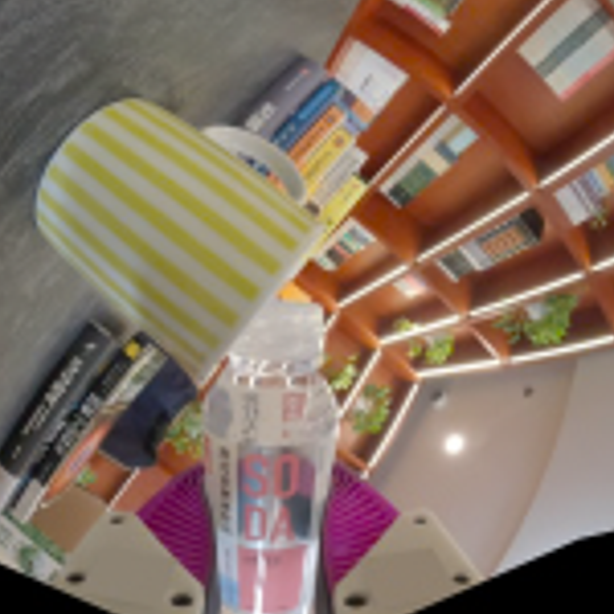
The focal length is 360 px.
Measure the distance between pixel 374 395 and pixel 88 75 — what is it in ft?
8.45

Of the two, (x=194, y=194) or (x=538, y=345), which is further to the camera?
(x=538, y=345)

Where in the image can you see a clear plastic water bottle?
(272, 476)

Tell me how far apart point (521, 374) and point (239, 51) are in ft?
7.91

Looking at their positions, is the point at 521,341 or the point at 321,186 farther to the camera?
the point at 521,341

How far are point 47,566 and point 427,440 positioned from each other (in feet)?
8.16

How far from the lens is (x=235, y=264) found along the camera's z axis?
0.10 metres

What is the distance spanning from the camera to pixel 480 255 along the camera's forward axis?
1.58 m

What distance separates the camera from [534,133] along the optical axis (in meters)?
1.06

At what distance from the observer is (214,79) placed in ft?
0.52

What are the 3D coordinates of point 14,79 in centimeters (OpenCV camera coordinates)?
(-7.6, -6.4, 5.4)

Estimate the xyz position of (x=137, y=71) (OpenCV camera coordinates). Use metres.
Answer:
(-0.061, -0.091, 0.103)

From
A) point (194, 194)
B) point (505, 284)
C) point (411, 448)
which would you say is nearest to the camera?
point (194, 194)

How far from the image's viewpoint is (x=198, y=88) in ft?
0.50

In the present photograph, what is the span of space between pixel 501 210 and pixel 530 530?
139.3cm

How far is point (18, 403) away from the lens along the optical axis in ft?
0.63

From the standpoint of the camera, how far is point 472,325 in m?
1.87

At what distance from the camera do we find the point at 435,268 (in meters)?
1.85

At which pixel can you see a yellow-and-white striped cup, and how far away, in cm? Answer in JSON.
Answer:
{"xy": [178, 223], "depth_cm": 10.1}
